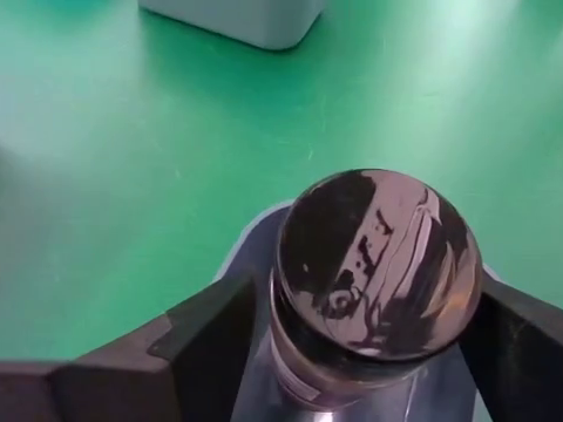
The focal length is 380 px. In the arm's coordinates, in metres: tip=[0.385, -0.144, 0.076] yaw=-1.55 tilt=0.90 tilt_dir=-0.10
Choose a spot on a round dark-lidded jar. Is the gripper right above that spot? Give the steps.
Round dark-lidded jar: pixel (377, 276)
Going straight down, the gripper lands at: (354, 280)
Error right in the picture: about -0.003 m
Error up in the picture: about -0.012 m
Picture right, in the arm's axes = (cos(yaw), sin(yaw)) = (cos(-1.55), sin(-1.55)) = (0.021, -1.000)
Picture up, in the arm's axes = (-sin(yaw), cos(yaw)) = (1.000, 0.021)
Move = error right * picture right + error up * picture up = -0.003 * (0.021, -1.000) + (-0.012) * (1.000, 0.021) = (-0.012, 0.003) m
Goal = tip + move = (0.385, -0.144) + (-0.012, 0.003) = (0.373, -0.141) m
Distance to move = sqrt((-0.012)^2 + 0.003^2) = 0.012 m
Lined up (within 0.02 m)? 0.012 < 0.02, so yes
